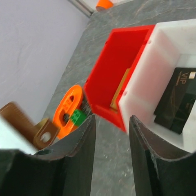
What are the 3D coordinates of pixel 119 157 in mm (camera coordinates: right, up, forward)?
(42, -111, 329)

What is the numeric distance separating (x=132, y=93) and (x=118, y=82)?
12.6 cm

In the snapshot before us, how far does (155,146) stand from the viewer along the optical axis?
0.080 m

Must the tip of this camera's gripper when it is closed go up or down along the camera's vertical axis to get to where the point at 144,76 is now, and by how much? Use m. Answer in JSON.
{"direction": "up", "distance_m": 0.051}

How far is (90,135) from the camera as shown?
4.33 inches

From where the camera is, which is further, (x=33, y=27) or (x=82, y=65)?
(x=33, y=27)

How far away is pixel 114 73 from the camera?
15.00 inches

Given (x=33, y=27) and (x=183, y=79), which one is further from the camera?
(x=33, y=27)

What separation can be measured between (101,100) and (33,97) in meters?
0.433

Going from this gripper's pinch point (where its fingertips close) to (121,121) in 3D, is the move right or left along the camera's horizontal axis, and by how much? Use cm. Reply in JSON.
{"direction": "right", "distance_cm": 2.7}

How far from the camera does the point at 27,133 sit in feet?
0.696

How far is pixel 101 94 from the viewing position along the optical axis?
377 mm

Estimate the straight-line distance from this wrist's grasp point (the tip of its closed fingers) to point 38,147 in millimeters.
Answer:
108

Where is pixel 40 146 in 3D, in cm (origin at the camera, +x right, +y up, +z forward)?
(-6.5, -5.5, 20.9)

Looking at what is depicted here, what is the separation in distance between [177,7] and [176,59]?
0.460 feet

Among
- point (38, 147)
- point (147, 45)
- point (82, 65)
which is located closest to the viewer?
point (38, 147)

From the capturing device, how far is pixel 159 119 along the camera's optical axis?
28.8 centimetres

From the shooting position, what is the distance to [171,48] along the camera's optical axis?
28.6cm

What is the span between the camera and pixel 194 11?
0.322 meters

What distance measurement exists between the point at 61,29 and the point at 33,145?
617 mm

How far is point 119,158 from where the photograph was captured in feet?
1.077

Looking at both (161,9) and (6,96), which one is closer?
(161,9)

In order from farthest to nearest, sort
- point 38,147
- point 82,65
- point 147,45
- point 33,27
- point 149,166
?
point 33,27 → point 82,65 → point 147,45 → point 38,147 → point 149,166

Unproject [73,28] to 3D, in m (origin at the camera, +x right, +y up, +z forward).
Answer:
(-0.099, 0.290, 0.750)

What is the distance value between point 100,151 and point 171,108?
178mm

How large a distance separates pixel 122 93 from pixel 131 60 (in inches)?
5.77

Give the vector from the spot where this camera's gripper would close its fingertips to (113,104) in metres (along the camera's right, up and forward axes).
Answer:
(0.022, 0.003, 0.234)
